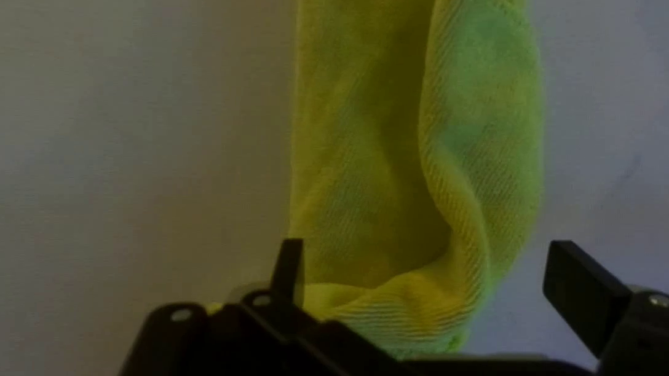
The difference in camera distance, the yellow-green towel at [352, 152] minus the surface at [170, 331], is 0.10 m.
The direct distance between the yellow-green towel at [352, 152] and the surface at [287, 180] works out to 0.05 m.
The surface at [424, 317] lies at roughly 0.17 m from the camera.
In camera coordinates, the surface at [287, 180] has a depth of 0.23 m.
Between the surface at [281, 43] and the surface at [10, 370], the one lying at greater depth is the surface at [10, 370].
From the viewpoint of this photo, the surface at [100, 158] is 0.24 m away.
